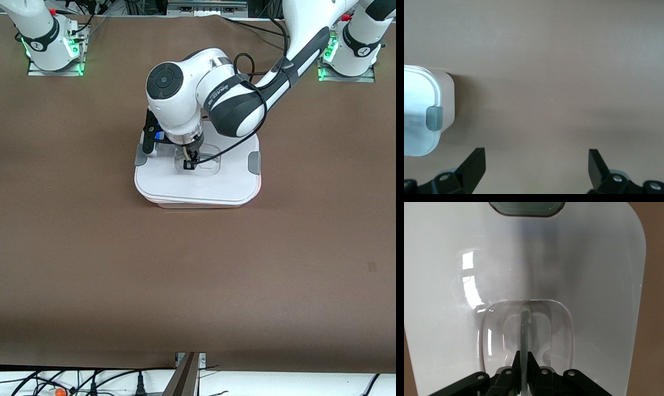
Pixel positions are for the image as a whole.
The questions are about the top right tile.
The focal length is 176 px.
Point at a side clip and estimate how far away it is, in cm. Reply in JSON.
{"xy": [434, 118], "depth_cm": 44.7}
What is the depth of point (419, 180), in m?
0.637
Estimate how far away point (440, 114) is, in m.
0.464
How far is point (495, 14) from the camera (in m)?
0.559
